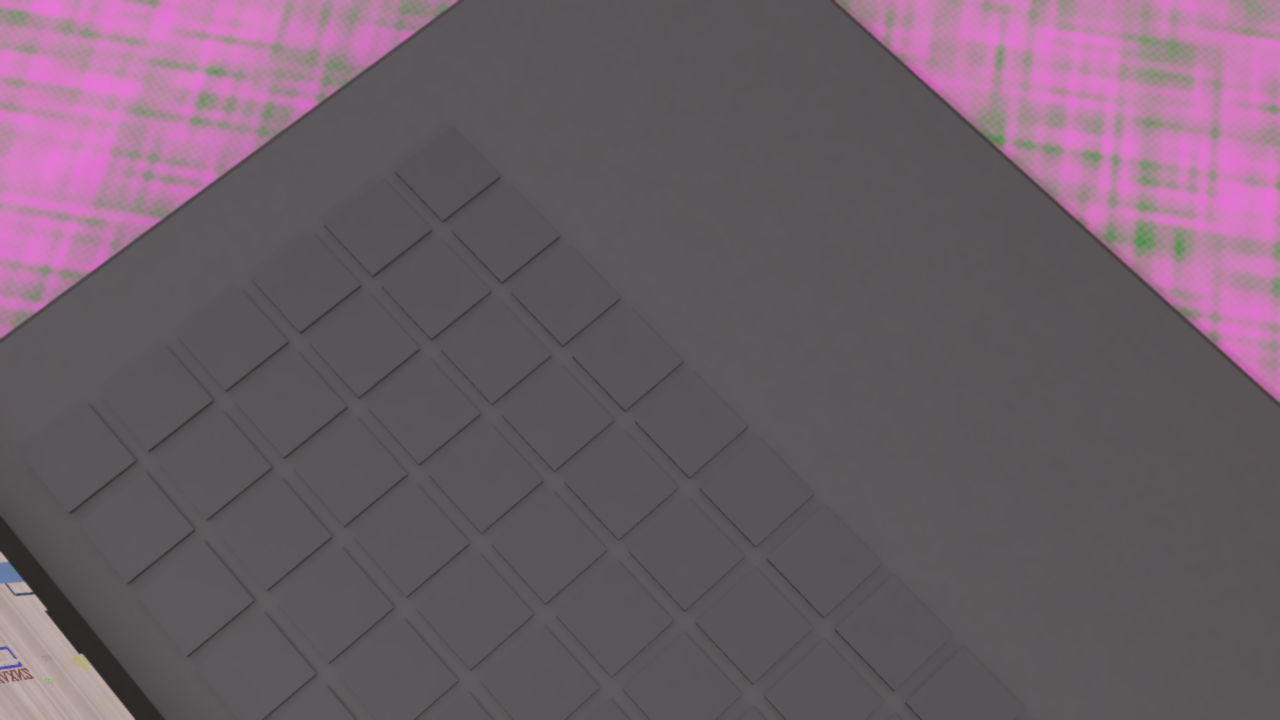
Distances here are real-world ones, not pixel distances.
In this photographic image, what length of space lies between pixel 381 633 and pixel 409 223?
87 mm

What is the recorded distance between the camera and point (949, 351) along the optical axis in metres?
0.347

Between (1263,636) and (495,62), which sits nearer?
(1263,636)

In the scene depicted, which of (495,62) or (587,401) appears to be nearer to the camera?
(587,401)

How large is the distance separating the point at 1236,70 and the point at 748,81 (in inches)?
4.52

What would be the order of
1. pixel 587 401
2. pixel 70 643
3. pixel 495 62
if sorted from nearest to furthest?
pixel 70 643 < pixel 587 401 < pixel 495 62

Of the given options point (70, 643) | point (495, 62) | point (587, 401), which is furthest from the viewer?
point (495, 62)

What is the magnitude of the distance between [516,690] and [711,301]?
8.9 centimetres

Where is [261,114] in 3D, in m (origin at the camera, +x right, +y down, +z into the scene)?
(-0.085, -0.055, 0.377)

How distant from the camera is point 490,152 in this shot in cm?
36.1

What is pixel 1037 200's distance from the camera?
0.360 m

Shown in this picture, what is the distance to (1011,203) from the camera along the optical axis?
360 millimetres

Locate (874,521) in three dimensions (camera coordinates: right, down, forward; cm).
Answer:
(4.6, 3.2, 33.3)

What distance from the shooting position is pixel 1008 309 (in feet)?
1.150

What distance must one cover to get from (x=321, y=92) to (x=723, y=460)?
0.127 metres

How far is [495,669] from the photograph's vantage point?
320 mm

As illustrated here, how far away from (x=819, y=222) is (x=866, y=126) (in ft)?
0.085

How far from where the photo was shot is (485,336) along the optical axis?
0.345 m

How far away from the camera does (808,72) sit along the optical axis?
370 millimetres

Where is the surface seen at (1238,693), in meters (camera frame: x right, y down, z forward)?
(0.114, 0.064, 0.322)

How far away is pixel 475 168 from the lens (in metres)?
0.359

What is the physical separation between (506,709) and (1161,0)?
0.733 ft
